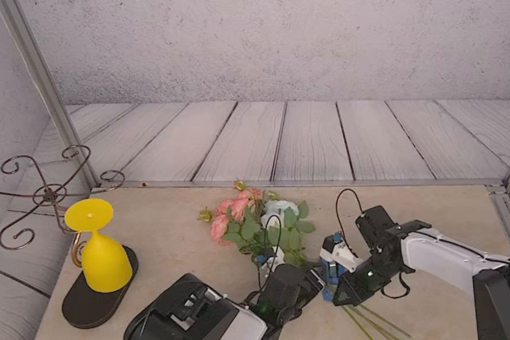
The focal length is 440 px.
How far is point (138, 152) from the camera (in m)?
1.196
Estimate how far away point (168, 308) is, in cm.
57.3
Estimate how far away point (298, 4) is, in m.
0.910
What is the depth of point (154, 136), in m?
1.161
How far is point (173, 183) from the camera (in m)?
1.270
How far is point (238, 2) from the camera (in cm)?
90.8
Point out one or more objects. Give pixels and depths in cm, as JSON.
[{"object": "black oval tray", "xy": [80, 305], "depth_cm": 97.3}, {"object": "yellow plastic goblet", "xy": [108, 270], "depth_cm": 78.3}, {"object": "curly metal wire stand", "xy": [76, 157], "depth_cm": 117.6}]
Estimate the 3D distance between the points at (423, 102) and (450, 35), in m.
0.173
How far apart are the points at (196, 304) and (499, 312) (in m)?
0.389
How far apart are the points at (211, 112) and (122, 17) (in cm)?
28.7
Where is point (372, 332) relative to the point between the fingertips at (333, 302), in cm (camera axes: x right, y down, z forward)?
7.3, 5.0, -5.2
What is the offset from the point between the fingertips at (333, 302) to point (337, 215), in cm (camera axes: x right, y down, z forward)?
0.4, -18.8, -3.3
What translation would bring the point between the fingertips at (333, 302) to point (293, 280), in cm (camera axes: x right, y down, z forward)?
-9.0, -7.0, -15.6
